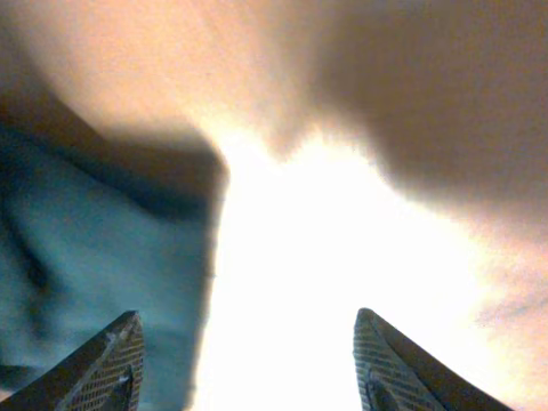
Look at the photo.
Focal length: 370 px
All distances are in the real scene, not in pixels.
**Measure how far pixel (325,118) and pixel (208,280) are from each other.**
My estimate is 92 millimeters.

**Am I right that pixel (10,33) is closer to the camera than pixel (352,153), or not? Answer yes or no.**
No

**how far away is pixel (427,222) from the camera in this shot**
I'd say 142 millimeters.

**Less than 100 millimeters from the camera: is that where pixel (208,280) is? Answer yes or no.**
No

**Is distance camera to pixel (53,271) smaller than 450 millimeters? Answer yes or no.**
Yes

